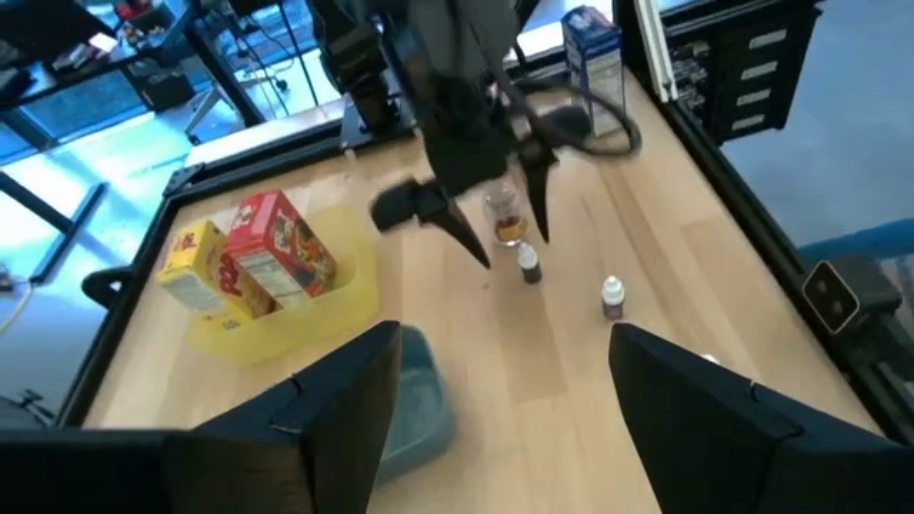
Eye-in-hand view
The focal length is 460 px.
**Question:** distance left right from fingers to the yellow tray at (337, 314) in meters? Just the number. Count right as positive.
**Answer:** -0.133

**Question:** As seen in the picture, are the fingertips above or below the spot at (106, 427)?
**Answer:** Above.

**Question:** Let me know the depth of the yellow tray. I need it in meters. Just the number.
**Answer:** 0.457

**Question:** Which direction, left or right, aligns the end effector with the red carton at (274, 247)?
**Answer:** left

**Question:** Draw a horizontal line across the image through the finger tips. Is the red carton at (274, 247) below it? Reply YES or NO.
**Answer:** NO.

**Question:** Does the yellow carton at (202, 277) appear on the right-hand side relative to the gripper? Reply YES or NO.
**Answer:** NO.

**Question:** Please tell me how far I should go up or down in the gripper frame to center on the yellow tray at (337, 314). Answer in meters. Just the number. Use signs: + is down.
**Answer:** 0.150

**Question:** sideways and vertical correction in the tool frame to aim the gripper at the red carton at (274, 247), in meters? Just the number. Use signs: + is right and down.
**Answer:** (-0.185, 0.080)

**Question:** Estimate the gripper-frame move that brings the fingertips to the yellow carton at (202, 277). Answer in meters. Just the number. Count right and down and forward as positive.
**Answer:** (-0.252, 0.104, 0.298)

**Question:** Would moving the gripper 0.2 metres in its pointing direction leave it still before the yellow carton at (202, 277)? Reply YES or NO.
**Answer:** YES.

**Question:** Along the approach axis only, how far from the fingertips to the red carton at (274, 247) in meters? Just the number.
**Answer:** 0.313

